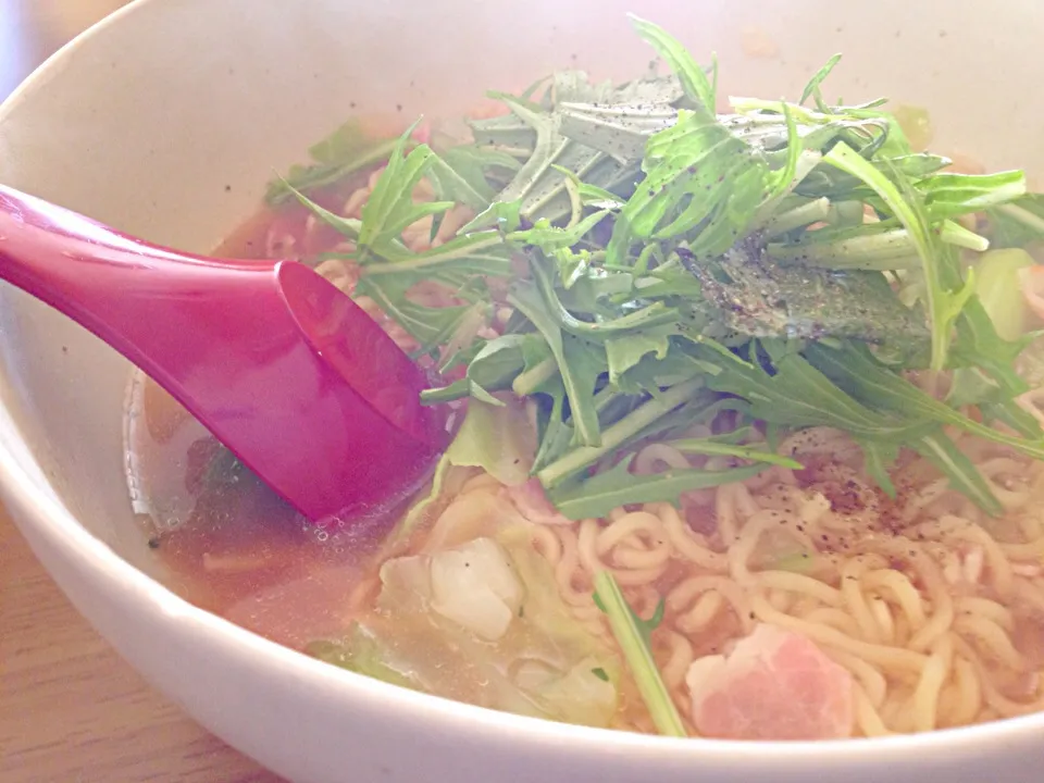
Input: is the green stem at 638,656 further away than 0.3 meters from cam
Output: No.
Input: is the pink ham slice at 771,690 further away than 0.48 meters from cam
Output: No.
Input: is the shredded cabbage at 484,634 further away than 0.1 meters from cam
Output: Yes.
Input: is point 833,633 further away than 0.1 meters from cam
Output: Yes.
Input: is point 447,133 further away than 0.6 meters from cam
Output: No.
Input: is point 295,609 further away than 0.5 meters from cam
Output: No.
